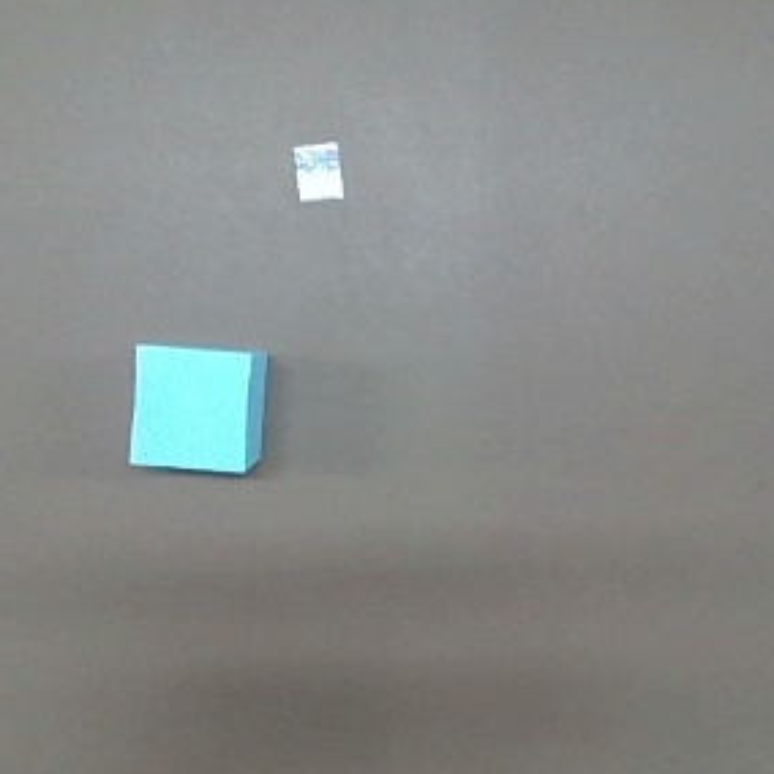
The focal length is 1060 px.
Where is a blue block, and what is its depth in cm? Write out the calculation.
Position in the image: (200, 393)
Endpoints: (136, 405), (264, 414)
Span in pixels = sqrt((264 - 136)^2 + (414 - 405)^2) = 128 px
Real span: about 6.5 cm
Depth = focal length * real span / span in pixels = 1060 * 6.5 / 128 = 53.8 cm
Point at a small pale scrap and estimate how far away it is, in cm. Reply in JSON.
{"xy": [317, 162], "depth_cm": 57.7}
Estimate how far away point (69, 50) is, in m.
0.575
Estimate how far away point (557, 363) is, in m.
0.582
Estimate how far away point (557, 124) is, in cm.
57.1
